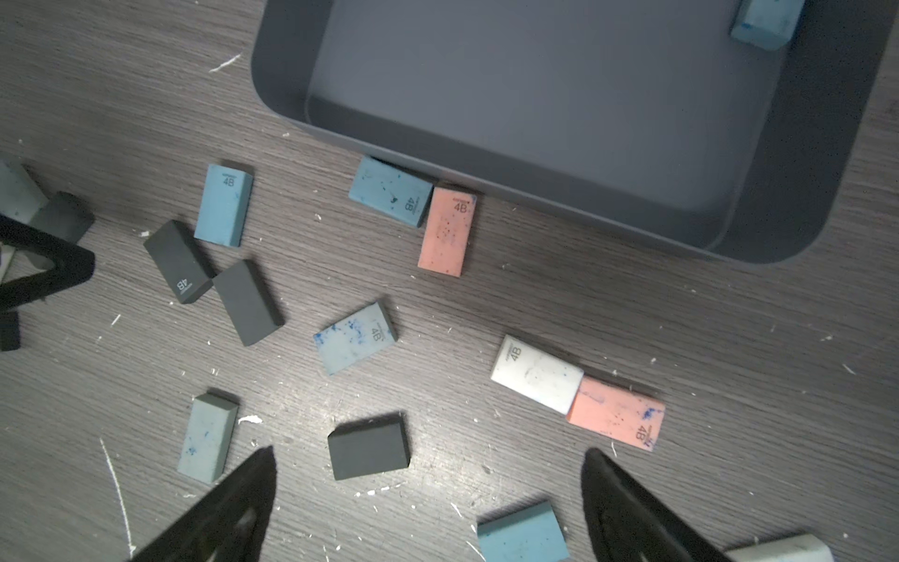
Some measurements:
Question: If the blue eraser @ column 521, row 534 and the dark eraser @ column 367, row 451 were both pushed rightward across the camera's view, which of the dark eraser @ column 367, row 451 or the blue eraser @ column 521, row 534 would be in the lead?
Answer: the blue eraser

Question: If x-coordinates increased from the right edge toward the left edge, would the dark eraser @ column 367, row 451 have a higher x-coordinate than the blue eraser @ column 521, row 534?
Answer: yes

